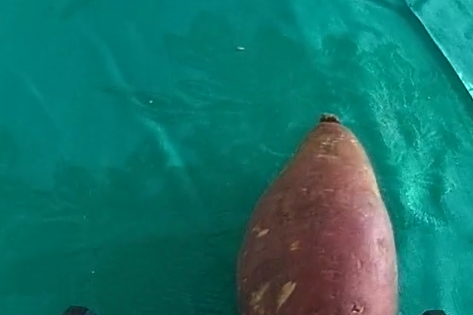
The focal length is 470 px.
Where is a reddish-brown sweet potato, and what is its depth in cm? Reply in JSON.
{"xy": [318, 275], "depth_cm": 9.6}
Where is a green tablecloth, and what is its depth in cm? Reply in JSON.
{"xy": [147, 53], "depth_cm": 19.2}
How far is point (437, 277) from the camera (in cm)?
14.1
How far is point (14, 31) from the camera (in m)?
0.197
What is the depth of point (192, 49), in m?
0.196
